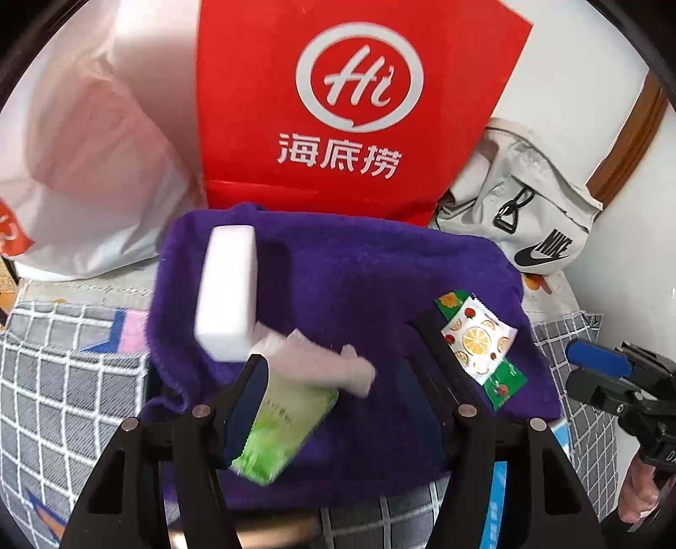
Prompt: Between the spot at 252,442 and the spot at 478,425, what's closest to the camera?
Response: The spot at 478,425.

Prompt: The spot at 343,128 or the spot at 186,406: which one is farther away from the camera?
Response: The spot at 343,128.

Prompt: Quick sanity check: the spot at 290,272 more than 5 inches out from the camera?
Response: Yes.

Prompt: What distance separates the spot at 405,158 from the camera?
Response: 7.3 inches.

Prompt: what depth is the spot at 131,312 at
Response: 6.5 inches.

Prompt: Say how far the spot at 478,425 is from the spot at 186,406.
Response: 5.7 inches.

